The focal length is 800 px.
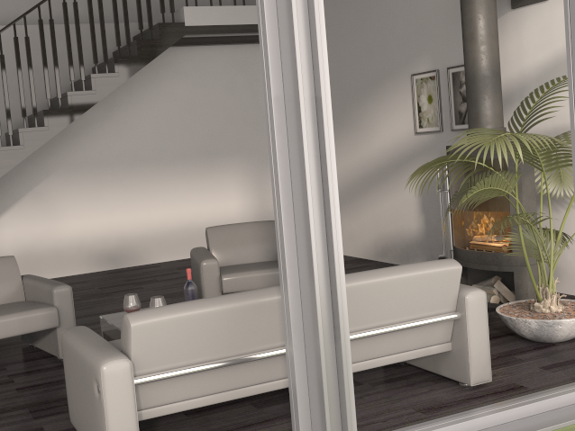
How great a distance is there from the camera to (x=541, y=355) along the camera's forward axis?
191 inches

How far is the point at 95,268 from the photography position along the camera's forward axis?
9.61 metres

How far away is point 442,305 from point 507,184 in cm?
108

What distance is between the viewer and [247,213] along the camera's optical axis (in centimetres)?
1053

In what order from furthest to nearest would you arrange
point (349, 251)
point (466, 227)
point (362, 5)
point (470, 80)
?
point (349, 251) > point (362, 5) > point (466, 227) > point (470, 80)

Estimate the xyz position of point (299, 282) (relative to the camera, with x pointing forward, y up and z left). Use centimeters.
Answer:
(332, -28, -5)

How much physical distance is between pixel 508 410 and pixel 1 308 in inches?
136

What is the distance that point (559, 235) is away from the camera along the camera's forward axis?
522 centimetres

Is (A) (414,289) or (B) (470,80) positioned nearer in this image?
(A) (414,289)

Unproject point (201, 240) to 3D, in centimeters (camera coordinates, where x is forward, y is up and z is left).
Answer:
(1024, -33, 111)

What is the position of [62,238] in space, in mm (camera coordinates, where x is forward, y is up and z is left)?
(9415, -282, 2695)

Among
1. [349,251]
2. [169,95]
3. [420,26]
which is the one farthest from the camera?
[169,95]

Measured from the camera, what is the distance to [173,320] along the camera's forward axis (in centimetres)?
350

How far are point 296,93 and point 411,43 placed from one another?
4948mm

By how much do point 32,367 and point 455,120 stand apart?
4.26 metres

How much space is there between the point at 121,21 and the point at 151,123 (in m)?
1.76

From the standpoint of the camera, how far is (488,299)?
6.23m

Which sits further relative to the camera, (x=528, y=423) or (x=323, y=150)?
(x=528, y=423)

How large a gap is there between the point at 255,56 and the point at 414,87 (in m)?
3.23

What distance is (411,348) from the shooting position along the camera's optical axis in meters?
4.25

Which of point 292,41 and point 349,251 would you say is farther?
point 349,251

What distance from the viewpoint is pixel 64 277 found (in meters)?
9.36

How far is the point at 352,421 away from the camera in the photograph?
3381 mm
